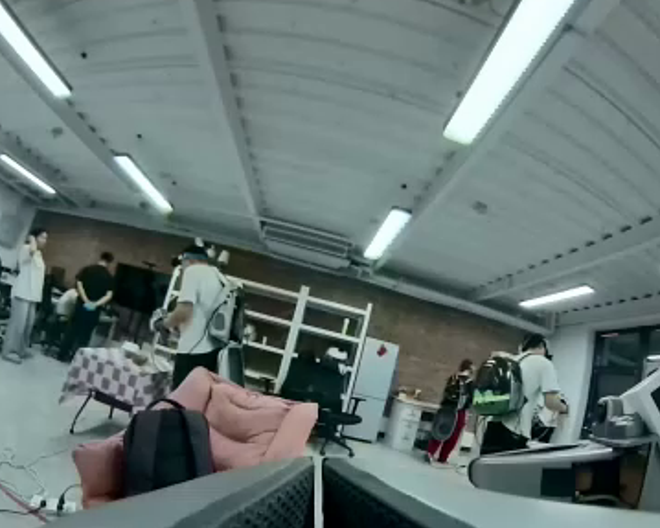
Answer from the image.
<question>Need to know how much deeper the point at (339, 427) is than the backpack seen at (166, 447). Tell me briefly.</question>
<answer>Something like 2.71 m.</answer>
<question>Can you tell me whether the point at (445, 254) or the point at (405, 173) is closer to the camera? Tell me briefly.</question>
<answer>the point at (405, 173)</answer>
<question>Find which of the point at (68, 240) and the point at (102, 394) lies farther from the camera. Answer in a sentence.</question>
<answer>The point at (68, 240) sits farther back.</answer>
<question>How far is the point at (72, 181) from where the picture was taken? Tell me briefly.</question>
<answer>3.91 m, roughly.</answer>
